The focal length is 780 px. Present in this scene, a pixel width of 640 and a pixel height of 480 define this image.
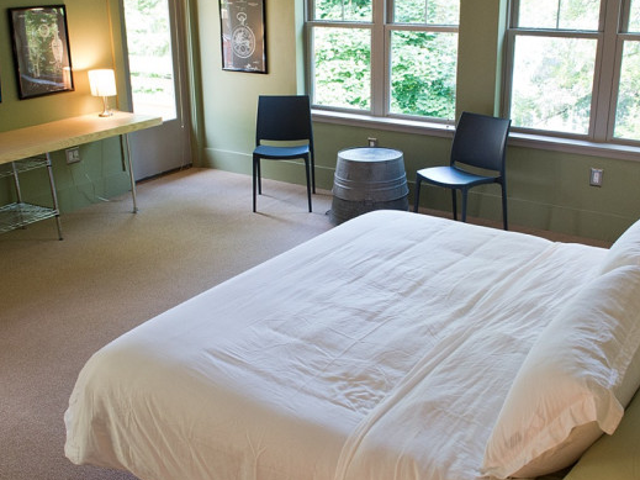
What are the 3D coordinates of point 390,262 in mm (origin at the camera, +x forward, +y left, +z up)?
(3424, -307, -97)

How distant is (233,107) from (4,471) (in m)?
4.34

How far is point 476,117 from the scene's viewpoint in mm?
5451

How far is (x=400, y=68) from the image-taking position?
19.9 ft

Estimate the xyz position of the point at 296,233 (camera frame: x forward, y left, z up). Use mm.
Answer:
(5603, 167, 44)

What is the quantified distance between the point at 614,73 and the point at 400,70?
1.62 metres

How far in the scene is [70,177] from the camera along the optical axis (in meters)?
6.11

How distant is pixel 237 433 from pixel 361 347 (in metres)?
0.57

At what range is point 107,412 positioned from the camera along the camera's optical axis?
265cm

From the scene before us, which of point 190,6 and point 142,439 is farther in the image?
point 190,6

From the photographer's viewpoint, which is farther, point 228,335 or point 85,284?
point 85,284

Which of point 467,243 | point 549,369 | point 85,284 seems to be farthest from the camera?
point 85,284

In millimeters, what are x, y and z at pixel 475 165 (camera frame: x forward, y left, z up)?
(5485, -1088, 518)

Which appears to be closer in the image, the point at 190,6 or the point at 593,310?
the point at 593,310

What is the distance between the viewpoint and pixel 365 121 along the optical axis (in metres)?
6.18

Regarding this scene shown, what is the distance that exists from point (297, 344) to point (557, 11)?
3585 millimetres

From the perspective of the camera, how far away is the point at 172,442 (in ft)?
8.14

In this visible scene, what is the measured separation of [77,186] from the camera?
617 cm

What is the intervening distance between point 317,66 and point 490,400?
461 centimetres

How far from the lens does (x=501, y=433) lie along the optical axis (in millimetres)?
2012

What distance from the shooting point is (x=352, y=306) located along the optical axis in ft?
9.87

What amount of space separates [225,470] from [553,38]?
4063mm

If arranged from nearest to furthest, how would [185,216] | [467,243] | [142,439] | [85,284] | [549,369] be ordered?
[549,369]
[142,439]
[467,243]
[85,284]
[185,216]
